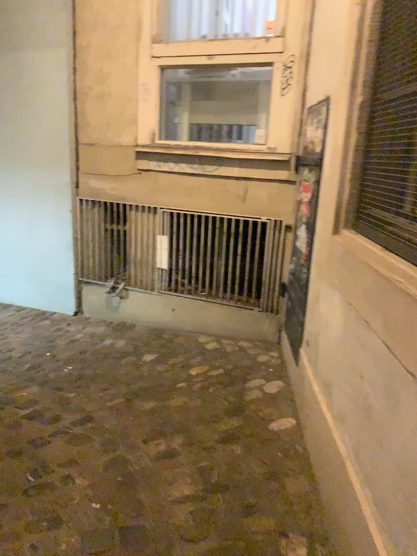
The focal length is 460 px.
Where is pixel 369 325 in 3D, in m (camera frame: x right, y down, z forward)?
(0.45, 0.15, 1.28)

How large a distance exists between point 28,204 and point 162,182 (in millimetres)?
1230

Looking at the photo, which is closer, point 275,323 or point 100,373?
point 100,373

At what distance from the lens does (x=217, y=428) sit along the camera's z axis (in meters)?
2.09

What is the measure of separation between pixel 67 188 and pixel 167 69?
109cm

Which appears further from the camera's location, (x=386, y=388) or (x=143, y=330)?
(x=143, y=330)

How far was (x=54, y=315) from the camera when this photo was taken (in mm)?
3627

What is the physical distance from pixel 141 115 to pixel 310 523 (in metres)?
2.45

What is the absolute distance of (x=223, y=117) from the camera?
2.97 metres

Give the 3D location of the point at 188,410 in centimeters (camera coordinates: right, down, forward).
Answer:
(-9, 67, 223)

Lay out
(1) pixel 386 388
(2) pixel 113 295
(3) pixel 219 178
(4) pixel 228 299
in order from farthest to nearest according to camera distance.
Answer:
1. (2) pixel 113 295
2. (4) pixel 228 299
3. (3) pixel 219 178
4. (1) pixel 386 388

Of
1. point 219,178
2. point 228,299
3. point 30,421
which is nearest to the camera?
point 30,421

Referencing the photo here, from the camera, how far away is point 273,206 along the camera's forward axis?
2.73m

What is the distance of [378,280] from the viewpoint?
3.94 ft

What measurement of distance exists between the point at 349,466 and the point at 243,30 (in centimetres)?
250

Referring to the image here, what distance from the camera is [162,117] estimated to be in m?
2.96

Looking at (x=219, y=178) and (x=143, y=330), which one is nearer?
(x=219, y=178)

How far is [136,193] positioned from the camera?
312 cm

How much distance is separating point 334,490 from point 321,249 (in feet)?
3.08

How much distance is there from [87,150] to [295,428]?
2298 mm

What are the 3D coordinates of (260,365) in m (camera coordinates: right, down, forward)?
(0.31, 0.54, 2.68)

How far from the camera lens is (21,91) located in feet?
11.0

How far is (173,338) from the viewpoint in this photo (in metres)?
3.05
